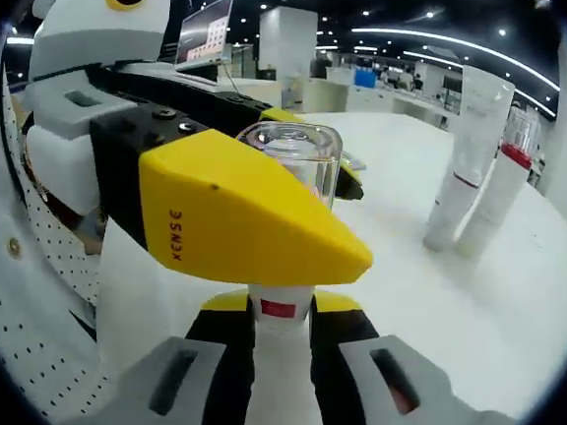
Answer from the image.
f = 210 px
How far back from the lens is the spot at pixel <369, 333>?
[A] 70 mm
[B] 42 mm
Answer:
A
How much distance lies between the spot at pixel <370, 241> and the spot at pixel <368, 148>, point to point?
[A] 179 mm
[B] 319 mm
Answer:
B
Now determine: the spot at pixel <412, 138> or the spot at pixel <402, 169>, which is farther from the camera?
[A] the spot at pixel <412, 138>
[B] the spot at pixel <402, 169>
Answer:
A
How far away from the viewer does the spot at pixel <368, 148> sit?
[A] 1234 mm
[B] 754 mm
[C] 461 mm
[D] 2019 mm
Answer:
C
